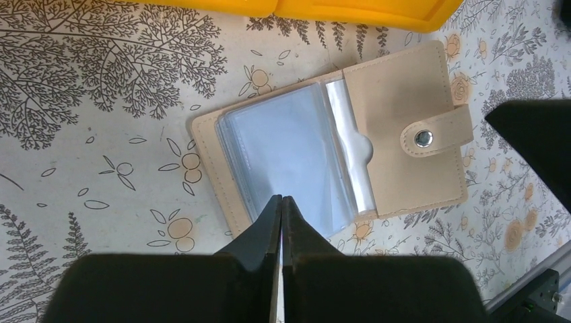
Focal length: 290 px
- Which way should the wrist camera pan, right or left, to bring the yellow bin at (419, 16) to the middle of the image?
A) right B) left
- A)
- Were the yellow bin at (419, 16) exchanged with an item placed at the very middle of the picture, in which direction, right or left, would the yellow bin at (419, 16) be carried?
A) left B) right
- A)
